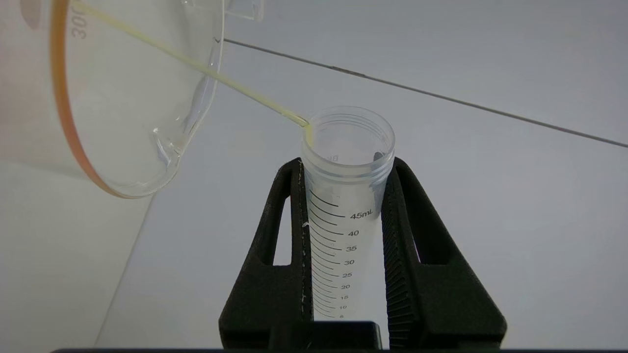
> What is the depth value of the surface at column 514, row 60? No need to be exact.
447 mm or so.
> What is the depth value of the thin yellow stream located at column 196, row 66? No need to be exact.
368 mm or so.
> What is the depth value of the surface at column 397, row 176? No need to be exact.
152 mm or so.
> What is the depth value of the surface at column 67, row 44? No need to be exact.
184 mm or so.
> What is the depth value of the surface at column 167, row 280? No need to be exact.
320 mm or so.
